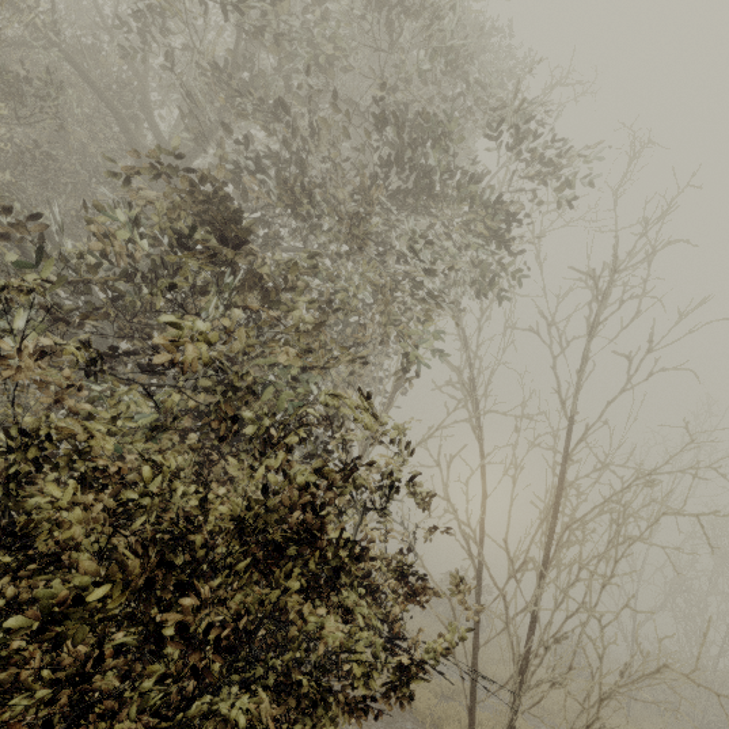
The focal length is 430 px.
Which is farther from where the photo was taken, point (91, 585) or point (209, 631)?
point (209, 631)

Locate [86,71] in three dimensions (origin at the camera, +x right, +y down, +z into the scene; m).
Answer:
(-5.12, -5.43, 8.38)

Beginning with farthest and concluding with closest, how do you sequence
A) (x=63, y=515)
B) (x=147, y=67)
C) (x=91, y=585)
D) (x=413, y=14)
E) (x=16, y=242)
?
1. (x=147, y=67)
2. (x=413, y=14)
3. (x=16, y=242)
4. (x=63, y=515)
5. (x=91, y=585)

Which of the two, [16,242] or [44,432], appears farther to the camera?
[16,242]

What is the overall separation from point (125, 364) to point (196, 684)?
4044 millimetres

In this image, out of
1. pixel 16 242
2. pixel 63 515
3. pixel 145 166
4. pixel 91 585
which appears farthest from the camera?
pixel 16 242

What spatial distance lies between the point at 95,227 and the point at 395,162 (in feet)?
12.6

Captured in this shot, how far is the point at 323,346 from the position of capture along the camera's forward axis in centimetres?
577

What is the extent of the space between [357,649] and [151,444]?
5.93ft

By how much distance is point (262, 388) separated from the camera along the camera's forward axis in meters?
4.72

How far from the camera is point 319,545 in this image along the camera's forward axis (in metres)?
2.32

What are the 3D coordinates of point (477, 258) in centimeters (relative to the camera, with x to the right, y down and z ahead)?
(189, -175, 713)

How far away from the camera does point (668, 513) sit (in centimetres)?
464

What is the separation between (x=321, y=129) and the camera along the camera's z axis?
6.12 m

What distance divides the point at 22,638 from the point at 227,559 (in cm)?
84

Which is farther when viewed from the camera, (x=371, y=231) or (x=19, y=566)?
(x=371, y=231)

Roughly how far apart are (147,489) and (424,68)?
6373mm

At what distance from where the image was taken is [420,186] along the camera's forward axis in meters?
6.38

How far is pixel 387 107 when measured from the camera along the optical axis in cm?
697

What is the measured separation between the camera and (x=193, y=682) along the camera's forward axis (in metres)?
2.61

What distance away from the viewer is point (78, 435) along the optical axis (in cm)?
218

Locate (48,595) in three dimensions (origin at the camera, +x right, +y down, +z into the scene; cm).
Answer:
(-109, 80, 155)

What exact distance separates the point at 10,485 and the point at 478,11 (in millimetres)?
7151
